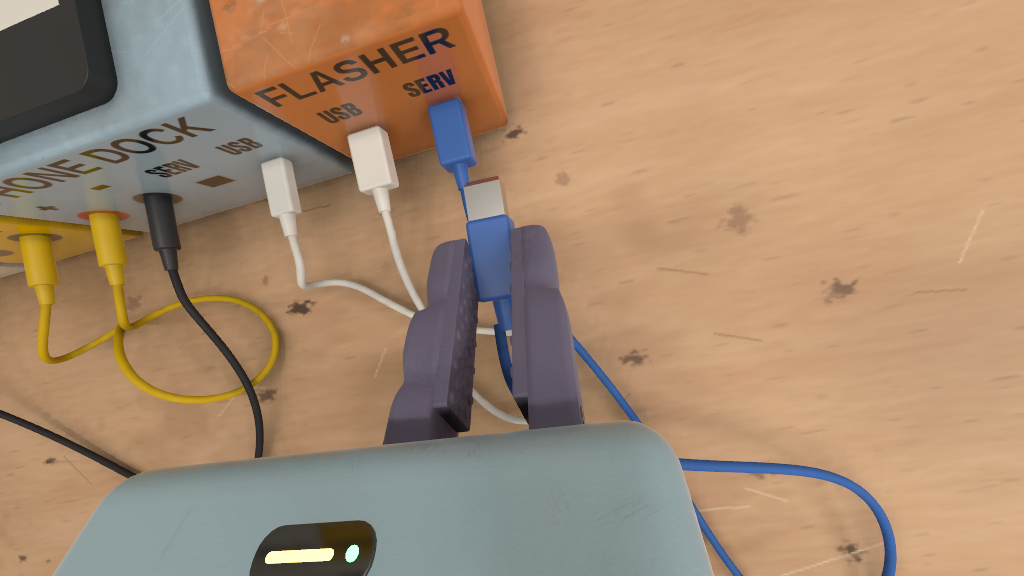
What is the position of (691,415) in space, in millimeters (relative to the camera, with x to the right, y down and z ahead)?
(87, 62, 179)

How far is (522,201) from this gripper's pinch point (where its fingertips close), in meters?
0.08

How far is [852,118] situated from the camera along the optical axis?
166 mm

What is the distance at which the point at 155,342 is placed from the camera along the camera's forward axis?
0.23 meters

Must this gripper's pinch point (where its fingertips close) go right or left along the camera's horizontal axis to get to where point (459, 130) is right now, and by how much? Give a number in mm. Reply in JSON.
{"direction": "left", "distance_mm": 22}

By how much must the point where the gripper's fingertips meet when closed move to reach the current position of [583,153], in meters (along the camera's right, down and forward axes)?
(0.035, -0.054, 0.066)

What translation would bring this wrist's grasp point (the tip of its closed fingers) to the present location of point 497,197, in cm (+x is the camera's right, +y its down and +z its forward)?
(-0.5, -1.5, -0.3)

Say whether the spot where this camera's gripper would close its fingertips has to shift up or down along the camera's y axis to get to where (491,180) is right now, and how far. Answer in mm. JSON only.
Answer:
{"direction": "up", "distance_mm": 21}

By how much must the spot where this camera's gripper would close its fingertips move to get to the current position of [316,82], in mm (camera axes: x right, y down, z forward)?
(-67, -57, 6)

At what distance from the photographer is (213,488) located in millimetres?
63

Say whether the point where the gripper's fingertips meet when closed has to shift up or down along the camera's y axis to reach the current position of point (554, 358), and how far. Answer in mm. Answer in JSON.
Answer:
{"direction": "down", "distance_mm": 28}

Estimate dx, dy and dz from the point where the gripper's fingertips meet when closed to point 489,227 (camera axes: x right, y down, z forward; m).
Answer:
(-0.008, -0.006, -0.005)

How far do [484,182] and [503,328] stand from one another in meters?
0.05

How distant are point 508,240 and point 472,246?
0.01m

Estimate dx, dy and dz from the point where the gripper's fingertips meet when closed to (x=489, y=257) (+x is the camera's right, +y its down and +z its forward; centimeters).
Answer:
(-0.8, 0.3, -0.4)

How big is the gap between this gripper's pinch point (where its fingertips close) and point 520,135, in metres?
0.10

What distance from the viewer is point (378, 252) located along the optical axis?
0.667 feet

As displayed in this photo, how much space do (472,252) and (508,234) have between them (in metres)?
0.01

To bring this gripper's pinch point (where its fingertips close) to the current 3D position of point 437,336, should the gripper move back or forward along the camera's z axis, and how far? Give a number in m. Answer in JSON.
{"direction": "back", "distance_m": 0.028}

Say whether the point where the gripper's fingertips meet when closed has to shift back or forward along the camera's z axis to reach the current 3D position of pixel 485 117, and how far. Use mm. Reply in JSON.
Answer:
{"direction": "forward", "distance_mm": 56}
